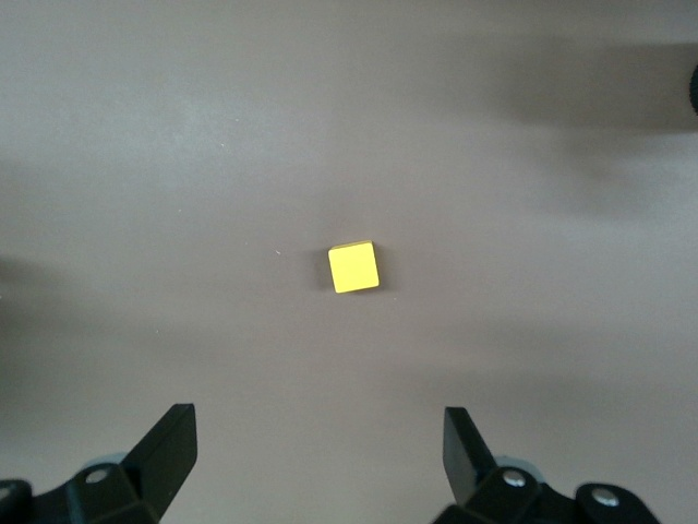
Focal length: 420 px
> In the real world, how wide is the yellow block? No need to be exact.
5 cm
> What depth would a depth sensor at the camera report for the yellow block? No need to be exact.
47 cm
